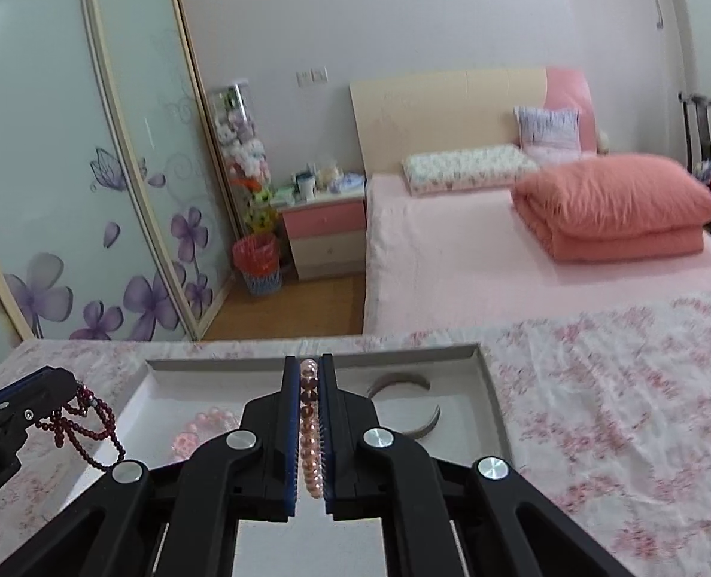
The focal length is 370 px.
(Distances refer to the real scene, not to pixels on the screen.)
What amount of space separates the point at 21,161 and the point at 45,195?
15.3 cm

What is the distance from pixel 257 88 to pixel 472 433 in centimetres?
216.4

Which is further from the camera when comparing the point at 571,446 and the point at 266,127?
the point at 266,127

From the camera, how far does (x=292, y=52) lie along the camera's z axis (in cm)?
176.8

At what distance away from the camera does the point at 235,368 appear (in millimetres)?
324

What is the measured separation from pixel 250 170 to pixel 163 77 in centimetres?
72.9

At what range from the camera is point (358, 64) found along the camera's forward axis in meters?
1.796

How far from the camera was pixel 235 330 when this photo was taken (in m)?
1.762

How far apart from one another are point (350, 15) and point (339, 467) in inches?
87.01

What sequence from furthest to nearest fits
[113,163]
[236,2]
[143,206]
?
[236,2] → [143,206] → [113,163]

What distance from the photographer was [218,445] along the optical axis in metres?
0.072

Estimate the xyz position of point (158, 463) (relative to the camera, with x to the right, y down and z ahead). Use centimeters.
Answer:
(-16.0, 15.1, 25.3)

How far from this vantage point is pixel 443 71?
1743 mm

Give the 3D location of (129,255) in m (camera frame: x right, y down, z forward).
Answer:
(-0.905, -0.131, 1.285)

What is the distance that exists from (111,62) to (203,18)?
35.19 inches

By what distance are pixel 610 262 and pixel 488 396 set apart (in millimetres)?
992

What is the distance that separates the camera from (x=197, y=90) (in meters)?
1.834

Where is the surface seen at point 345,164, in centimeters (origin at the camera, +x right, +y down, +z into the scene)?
(-4.8, -72.7, 209.3)

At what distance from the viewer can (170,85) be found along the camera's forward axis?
1.566 metres

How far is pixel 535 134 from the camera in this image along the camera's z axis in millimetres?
1728

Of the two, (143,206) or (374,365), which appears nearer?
(374,365)

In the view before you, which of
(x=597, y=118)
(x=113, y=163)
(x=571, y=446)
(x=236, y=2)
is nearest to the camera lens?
(x=571, y=446)

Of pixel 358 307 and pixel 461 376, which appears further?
pixel 358 307
